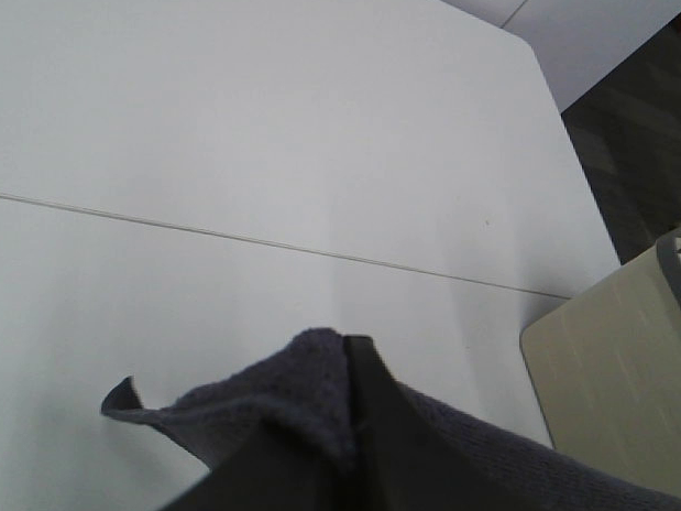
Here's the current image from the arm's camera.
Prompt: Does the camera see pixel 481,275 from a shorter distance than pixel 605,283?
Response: No

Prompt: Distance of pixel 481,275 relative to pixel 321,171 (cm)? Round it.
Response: I get 24 cm.

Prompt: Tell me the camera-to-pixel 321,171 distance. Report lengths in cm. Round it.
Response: Looks like 64 cm.

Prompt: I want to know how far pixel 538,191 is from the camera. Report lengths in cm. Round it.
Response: Somewhere near 85 cm.

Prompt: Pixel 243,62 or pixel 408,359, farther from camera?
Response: Pixel 243,62 is the more distant one.

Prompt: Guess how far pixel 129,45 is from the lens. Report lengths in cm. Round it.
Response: About 58 cm from the camera.

